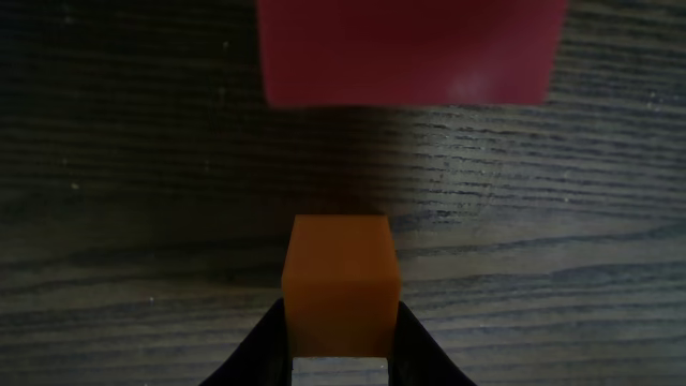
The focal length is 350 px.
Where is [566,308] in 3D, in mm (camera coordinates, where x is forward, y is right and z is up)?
(113, 76, -38)

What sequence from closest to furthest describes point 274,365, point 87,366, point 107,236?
1. point 274,365
2. point 107,236
3. point 87,366

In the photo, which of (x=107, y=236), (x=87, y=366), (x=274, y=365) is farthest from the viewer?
(x=87, y=366)

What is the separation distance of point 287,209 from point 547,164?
7.0 centimetres

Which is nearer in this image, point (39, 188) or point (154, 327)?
point (39, 188)

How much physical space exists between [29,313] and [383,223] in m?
0.117

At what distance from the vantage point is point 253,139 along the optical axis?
8.7 centimetres

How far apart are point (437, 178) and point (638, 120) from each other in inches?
1.99

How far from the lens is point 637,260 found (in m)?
0.105

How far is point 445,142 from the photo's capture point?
87 millimetres

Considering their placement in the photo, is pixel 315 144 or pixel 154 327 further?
pixel 154 327

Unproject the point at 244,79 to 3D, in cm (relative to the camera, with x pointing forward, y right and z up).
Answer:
(8.0, -2.1, 2.6)

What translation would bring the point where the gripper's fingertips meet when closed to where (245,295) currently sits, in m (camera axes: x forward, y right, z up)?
(0.012, -0.028, 0.004)

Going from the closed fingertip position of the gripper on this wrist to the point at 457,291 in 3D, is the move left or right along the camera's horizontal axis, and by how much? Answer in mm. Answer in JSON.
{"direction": "right", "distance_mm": 38}

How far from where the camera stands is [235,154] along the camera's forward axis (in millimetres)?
88

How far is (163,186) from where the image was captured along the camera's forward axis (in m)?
0.092

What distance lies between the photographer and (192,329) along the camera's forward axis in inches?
4.53

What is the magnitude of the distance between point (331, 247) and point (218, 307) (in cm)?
5.0

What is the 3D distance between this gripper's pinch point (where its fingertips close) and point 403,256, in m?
0.027

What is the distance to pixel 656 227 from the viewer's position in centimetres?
9.9

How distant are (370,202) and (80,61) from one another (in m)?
0.076

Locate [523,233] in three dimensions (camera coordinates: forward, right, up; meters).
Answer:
(0.100, 0.054, -0.011)

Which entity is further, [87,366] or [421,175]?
[87,366]

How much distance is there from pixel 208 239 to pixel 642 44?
117 millimetres

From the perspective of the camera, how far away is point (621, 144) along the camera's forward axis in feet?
0.291

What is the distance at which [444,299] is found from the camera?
111 millimetres

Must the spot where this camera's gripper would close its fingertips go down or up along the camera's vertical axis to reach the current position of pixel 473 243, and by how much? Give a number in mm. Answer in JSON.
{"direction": "up", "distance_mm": 21}
